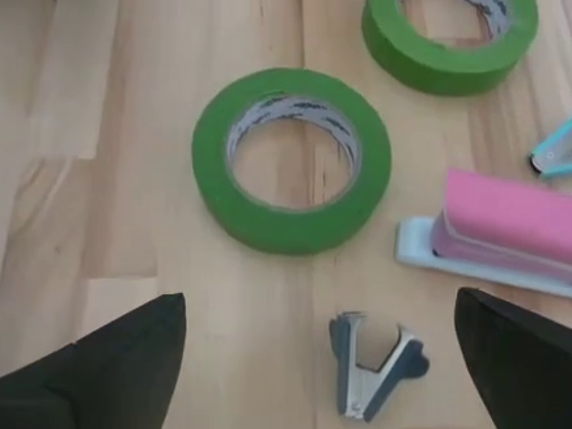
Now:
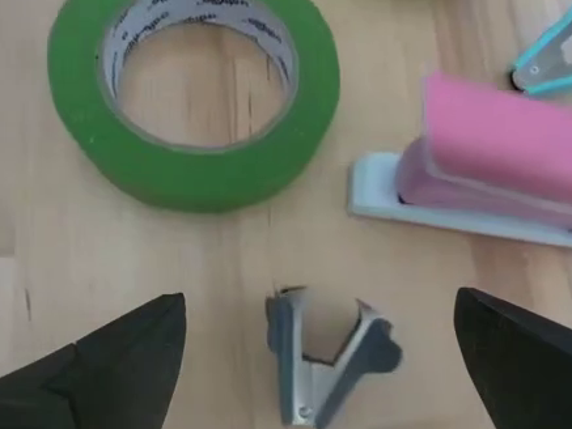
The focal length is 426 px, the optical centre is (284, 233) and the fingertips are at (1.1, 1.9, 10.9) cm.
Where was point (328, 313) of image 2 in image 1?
[377, 334]
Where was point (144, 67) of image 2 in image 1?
[250, 149]
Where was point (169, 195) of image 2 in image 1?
[266, 241]
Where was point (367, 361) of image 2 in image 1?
[403, 370]
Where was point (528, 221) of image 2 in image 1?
[538, 275]
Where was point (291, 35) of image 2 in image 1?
[356, 131]
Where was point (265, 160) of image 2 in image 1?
[334, 219]
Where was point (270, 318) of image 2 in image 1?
[332, 335]
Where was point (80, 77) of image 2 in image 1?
[212, 157]
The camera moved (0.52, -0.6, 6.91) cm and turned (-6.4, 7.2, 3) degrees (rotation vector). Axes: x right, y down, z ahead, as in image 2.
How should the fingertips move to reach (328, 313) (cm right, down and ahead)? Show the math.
Match in image 1: (377, 334)
Lens distortion: small
Without the rotation = (377, 334) rotated by (6.4, -7.2, -3) degrees = (325, 280)
Parallax in y = 280 - 313 = -33 px
Pixels from centre = 280 - 233 = 47 px
Depth = (focal length × move down - pixels from centre × move ahead) / parallax = (426 × (-0.6) - 47 × 6.91) / (-33) = (-255.6 - 324.77) / (-33) = -580.37 / (-33) = 17.6 cm
Right of the camera = (x - centre x) × depth / focal length = (328 - 284) × 17.6 / 426 = 1.8 cm
Down from the camera = (y - centre y) × depth / focal length = (313 - 233) × 17.6 / 426 = 3.3 cm
From the fingertips = (right, down, depth) - fingertips = (1.8, 3.3, 17.6) - (1.1, 1.9, 10.9) = (0.7, 1.4, 6.7) cm
Would closing now pinch that exact spot? no
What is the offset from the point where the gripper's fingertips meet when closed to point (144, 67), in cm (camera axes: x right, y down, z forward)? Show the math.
Match in image 1: (250, 149)
Lens distortion: small
Without the rotation = (250, 149) rotated by (6.4, -7.2, -3) degrees = (188, 100)
Parallax in x = 188 - 144 = 44 px
Pixels from centre = 188 - 284 = -96 px
Depth = (focal length × move right - pixels from centre × move ahead) / parallax = (426 × 0.52 - (-96) × 6.91) / 44 = (221.52 - (-663.36)) / 44 = 884.88 / 44 = 20.1 cm
Right of the camera = (x - centre x) × depth / focal length = (144 - 284) × 20.1 / 426 = -6.6 cm
Down from the camera = (y - centre y) × depth / focal length = (67 - 233) × 20.1 / 426 = -7.8 cm
From the fingertips = (right, down, depth) - fingertips = (-6.6, -7.8, 20.1) - (1.1, 1.9, 10.9) = (-7.7, -9.7, 9.2) cm
Would closing now pinch that exact spot? no
